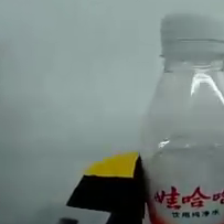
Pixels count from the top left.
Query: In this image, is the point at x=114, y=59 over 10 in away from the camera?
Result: nope
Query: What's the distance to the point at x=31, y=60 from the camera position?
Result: approx. 0.22 m
